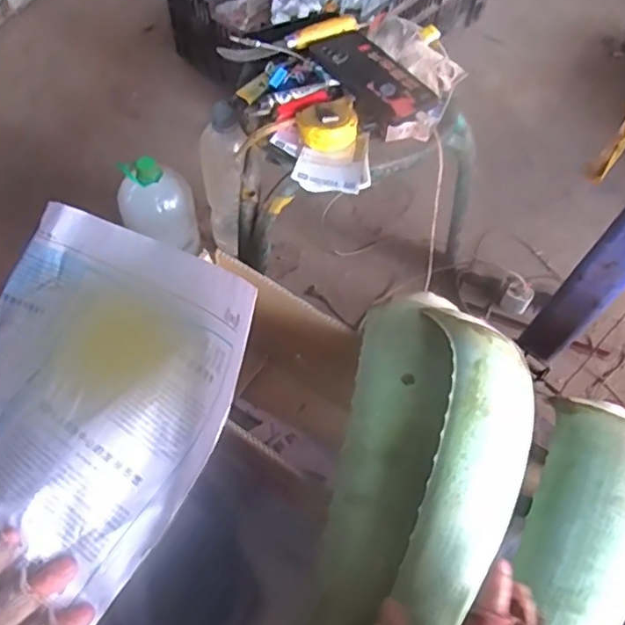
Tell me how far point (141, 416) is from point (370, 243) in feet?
2.359

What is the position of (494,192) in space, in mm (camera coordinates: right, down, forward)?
(365, -240, 1206)

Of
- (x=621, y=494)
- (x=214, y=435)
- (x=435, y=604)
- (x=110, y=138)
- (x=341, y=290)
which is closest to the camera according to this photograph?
(x=214, y=435)

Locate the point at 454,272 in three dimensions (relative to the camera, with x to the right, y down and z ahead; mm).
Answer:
(236, -67, 995)

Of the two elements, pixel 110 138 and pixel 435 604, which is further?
pixel 110 138

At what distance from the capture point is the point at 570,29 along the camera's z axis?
1.479 meters

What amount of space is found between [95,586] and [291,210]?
2.628 feet

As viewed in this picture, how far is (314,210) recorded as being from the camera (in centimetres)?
109.6

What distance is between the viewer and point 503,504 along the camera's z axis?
0.513 meters

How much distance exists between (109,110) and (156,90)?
0.110 metres

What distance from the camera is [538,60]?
138.1 centimetres

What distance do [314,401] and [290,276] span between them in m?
0.300

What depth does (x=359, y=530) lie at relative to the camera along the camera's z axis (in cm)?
50.5

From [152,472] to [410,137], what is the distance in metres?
0.499

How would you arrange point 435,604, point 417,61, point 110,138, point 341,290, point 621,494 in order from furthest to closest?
point 110,138 → point 341,290 → point 417,61 → point 621,494 → point 435,604

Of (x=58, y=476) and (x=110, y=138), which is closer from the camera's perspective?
(x=58, y=476)

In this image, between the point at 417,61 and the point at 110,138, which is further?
the point at 110,138

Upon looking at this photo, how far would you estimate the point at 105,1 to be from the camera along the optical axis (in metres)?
1.379

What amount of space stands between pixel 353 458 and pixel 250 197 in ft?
1.228

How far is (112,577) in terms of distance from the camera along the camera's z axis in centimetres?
40.1

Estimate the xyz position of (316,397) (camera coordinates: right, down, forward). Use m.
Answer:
(0.006, 0.115, 0.814)

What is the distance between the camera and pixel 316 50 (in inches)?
30.06

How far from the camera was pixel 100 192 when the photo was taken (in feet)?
3.583
